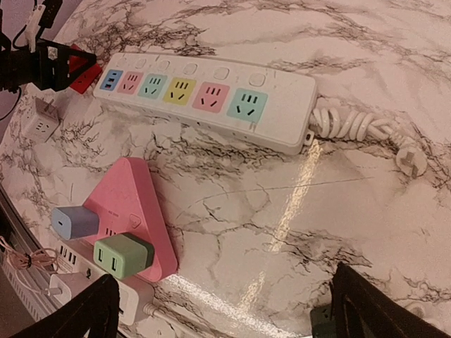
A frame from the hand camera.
If this photo were rotated 90 degrees clockwise, would the plug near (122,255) be below or above the white power strip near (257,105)? Format: JSON
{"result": "above"}
The gripper is over the pink triangular socket block near (124,201) and must go to the white power strip. Which way across the image should it move, right or left? Format: JSON
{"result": "right"}
If the gripper must avoid moving toward the plug, should it shift left or right in the camera image? Format: JSON
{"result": "right"}
If air were blown at the pink triangular socket block near (124,201) from the photo's middle outward, which way would the pink triangular socket block near (124,201) be pushed, left or right? Format: JSON
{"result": "left"}
Pushing a blind up over this picture from the bottom, which disappears first: the plug or the white power strip? Format: JSON
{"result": "the plug"}
